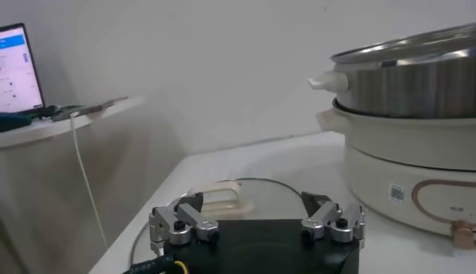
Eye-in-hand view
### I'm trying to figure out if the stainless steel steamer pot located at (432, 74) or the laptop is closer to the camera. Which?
The stainless steel steamer pot.

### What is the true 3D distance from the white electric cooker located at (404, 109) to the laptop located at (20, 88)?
About 0.876 meters.

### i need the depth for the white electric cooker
About 0.256 meters.

